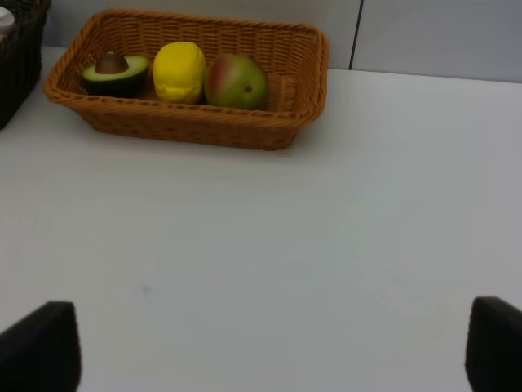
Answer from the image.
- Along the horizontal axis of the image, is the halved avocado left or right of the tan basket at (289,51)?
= left
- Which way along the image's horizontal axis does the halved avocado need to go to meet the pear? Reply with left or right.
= right
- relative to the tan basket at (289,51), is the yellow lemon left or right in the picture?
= left
